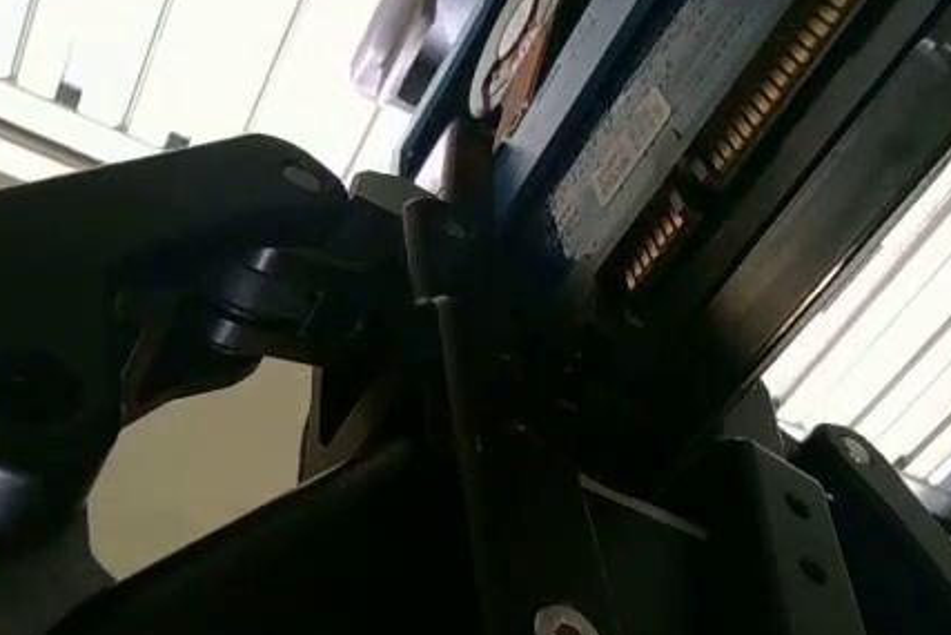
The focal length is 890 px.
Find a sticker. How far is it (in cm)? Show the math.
Location: (651, 112)
Edge pixels: (595, 195), (662, 95)
Size in pixels = √((662 − 595)² + (195 − 95)²) = 120 px
Actual size ≈ 1.6 cm
Depth = focal length × actual size / size in pixels = 890 × 1.6 / 120 = 11.9 cm
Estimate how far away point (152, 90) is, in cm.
31.3
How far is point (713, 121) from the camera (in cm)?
10.2
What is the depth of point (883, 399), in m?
0.398
